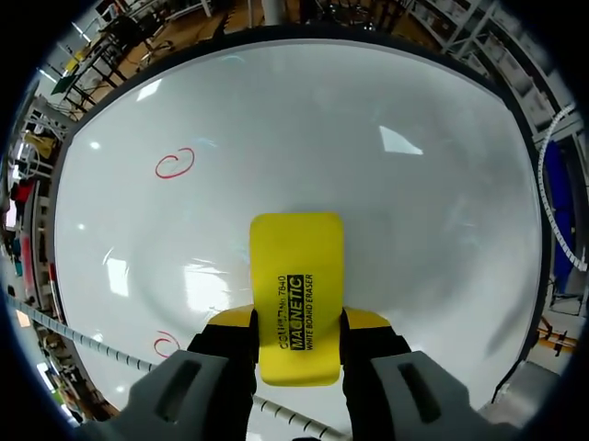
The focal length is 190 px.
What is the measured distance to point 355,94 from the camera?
134mm

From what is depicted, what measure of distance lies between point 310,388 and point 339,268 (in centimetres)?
11.4

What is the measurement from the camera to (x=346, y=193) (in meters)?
0.13

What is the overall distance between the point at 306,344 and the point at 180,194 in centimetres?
13.6

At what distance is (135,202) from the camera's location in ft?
0.43

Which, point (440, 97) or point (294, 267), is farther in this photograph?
point (440, 97)

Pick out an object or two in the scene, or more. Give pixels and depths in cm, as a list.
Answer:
- yellow eraser (296,276): 8.9 cm

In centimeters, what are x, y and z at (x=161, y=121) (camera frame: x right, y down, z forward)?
(-13.8, -10.4, 13.7)

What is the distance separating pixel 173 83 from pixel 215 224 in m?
0.19

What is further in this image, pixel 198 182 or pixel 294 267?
pixel 198 182

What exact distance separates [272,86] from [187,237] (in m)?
0.14

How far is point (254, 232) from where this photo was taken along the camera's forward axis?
3.62 inches

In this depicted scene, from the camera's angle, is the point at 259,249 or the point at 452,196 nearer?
the point at 259,249

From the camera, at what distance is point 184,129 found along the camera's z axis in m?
0.14

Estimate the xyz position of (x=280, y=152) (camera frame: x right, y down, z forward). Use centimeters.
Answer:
(-1.4, -5.2, 13.1)

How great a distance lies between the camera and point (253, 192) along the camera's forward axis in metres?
0.13

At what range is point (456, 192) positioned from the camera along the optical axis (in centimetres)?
12.6

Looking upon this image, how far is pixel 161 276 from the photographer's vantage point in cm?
12.5
